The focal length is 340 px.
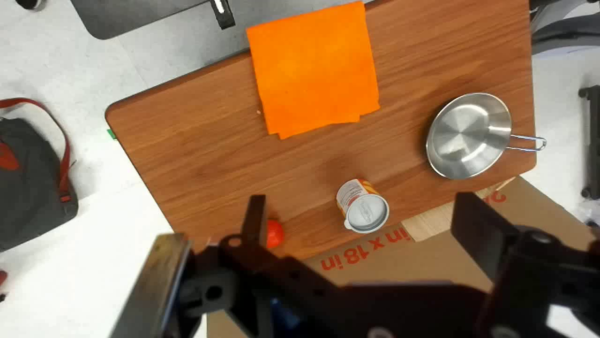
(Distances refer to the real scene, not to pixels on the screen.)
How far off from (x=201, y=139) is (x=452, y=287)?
0.430 m

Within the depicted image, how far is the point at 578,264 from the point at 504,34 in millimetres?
491

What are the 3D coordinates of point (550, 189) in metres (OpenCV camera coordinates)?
(1.089, 0.084, 1.507)

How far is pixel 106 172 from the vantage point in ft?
3.859

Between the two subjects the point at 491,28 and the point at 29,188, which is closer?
the point at 491,28

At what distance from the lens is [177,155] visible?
18.94 inches

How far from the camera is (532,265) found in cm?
9.3

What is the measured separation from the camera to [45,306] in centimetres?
135.5

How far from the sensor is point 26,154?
1.044 meters

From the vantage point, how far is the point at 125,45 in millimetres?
1026

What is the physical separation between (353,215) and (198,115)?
261 mm

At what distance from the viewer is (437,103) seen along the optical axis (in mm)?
522

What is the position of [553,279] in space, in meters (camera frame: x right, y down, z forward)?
(0.065, 0.028, 0.089)

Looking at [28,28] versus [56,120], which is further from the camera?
[56,120]

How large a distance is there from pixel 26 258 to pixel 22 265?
35 mm

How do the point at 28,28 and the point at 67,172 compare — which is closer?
the point at 28,28

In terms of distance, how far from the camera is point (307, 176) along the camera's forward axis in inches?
20.92

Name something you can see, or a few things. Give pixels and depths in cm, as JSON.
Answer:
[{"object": "ball", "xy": [274, 233], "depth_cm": 52.2}]
